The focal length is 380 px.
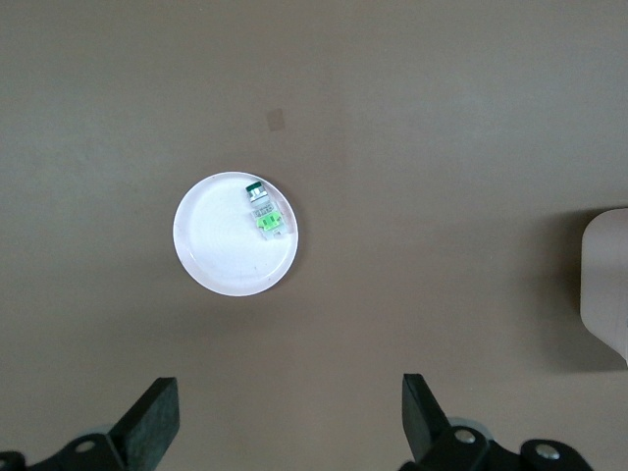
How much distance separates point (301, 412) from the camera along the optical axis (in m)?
0.617

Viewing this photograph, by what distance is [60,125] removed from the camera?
1.830 ft

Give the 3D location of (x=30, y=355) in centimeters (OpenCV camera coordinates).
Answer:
(-46.7, 18.9, 61.4)

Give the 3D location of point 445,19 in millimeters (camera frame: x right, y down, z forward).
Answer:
(178, -305, 522)

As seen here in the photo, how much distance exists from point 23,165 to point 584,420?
96.1 cm

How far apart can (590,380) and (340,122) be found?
1.838ft

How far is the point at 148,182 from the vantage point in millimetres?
567

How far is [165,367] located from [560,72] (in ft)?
2.424

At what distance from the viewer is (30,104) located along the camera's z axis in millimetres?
555

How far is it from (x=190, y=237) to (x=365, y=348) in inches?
12.58

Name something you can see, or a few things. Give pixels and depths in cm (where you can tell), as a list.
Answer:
- small clear-and-green component (264, 212)
- pale pink plate (211, 246): 57.7 cm

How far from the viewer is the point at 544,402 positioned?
603 millimetres

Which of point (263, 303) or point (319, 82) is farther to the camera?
point (263, 303)

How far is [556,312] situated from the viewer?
22.85 inches

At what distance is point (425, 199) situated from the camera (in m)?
0.559

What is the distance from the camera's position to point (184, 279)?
588mm

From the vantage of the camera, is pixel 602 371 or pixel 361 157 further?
pixel 602 371

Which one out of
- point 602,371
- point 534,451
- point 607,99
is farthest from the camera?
point 602,371
